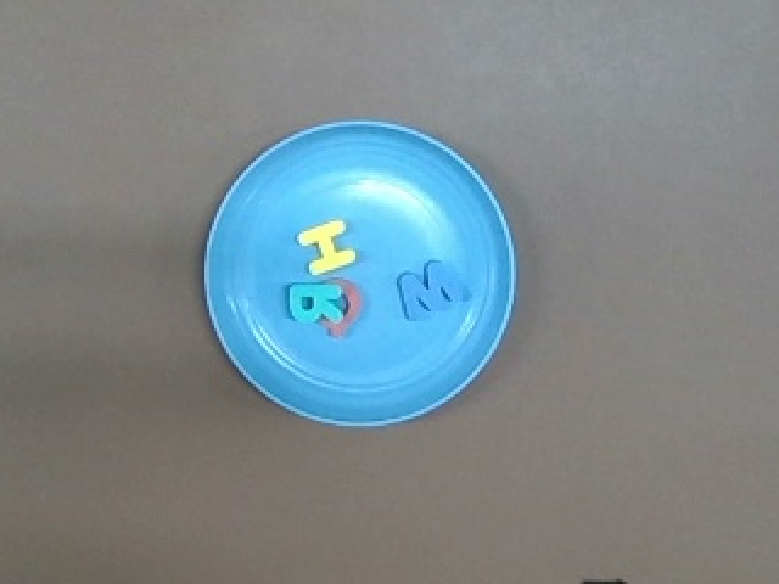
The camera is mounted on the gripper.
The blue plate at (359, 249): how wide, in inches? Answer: Best guess: 7.8 in.
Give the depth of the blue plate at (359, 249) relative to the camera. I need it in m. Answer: It's 0.615 m away.
